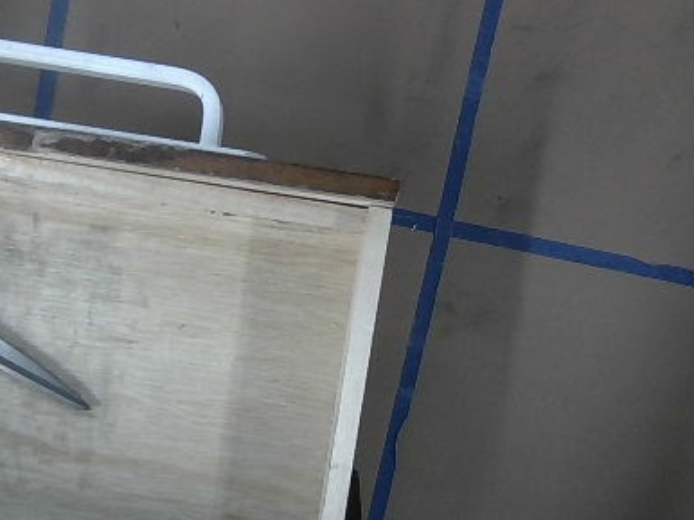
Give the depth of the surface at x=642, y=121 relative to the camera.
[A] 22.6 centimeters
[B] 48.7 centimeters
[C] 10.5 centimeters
B

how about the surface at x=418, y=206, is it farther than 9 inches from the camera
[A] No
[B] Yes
B

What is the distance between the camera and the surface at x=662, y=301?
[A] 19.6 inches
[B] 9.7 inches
A

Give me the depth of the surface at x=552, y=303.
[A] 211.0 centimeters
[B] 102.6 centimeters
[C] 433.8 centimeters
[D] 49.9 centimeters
D

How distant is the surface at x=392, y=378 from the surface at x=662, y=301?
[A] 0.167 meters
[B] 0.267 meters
A

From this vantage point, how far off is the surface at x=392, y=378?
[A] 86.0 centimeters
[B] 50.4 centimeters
B

